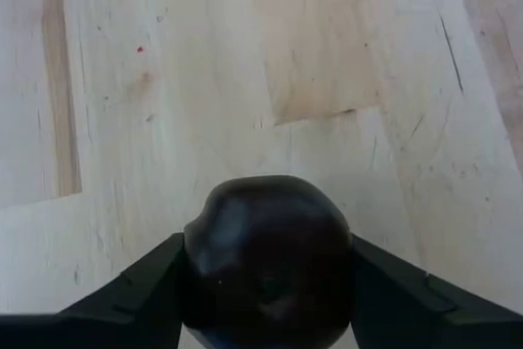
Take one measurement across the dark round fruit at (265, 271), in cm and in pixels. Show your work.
Actual size: about 4.4 cm
Opposite edges: (184, 271), (350, 271)
Size in the image = 350 - 184 = 166 px
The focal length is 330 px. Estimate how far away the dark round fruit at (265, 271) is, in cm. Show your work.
Distance from the camera = focal length * actual size / size in the image = 330 * 4.4 / 166 = 8.7 cm
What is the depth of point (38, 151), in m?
0.147
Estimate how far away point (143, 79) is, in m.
0.148
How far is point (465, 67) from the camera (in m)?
0.137
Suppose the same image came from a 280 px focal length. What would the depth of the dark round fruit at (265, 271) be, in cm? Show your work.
Distance from the camera = focal length * actual size / size in the image = 280 * 4.4 / 166 = 7.4 cm
